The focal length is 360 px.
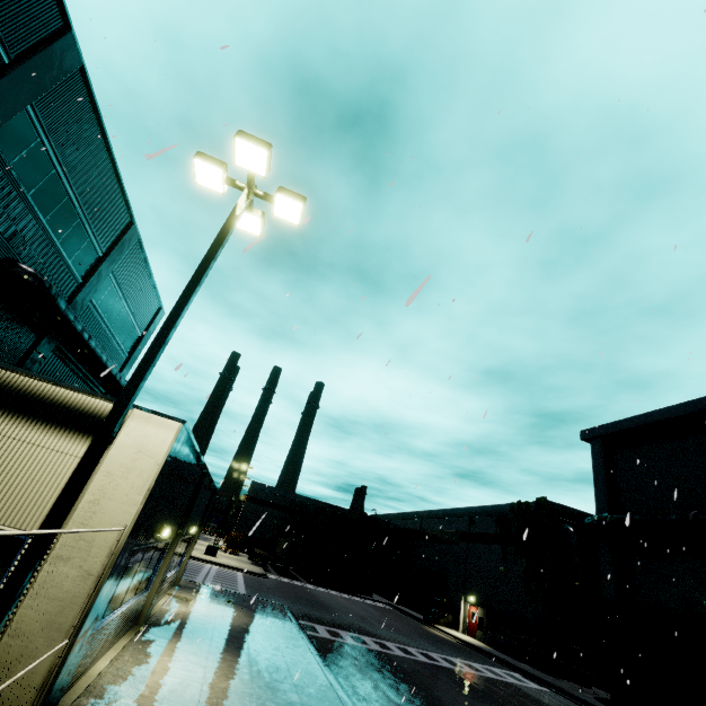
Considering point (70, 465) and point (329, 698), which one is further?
point (329, 698)

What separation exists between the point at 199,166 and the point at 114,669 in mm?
11717

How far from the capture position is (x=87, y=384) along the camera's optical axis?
19.4 m

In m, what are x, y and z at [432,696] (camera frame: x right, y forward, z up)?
(2.97, 13.41, -12.85)

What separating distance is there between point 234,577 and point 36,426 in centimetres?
2927

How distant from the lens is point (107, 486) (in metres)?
6.51

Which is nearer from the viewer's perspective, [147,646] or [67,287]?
[147,646]

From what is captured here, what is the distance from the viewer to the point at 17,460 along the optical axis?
6475mm

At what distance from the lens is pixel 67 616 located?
5.66 meters

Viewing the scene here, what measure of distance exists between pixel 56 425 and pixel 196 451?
3659mm

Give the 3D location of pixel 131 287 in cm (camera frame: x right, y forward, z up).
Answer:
(-1238, 2025, 369)

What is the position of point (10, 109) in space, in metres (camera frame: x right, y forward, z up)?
(-9.48, 10.09, 6.73)

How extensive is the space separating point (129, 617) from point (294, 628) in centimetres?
914

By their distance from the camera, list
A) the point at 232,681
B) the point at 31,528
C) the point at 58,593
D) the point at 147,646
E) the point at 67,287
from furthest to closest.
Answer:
the point at 67,287 → the point at 147,646 → the point at 232,681 → the point at 31,528 → the point at 58,593

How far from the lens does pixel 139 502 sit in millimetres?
6539

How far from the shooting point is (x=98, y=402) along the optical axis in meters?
7.23

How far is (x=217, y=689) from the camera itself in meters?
8.55

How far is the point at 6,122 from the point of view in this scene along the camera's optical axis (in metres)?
10.1

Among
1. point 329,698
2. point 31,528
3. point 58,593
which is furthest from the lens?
point 329,698

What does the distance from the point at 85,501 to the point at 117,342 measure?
17476mm

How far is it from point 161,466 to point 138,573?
18.1ft

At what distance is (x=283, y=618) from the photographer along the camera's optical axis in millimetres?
18286

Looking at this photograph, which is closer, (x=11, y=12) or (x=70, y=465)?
(x=70, y=465)
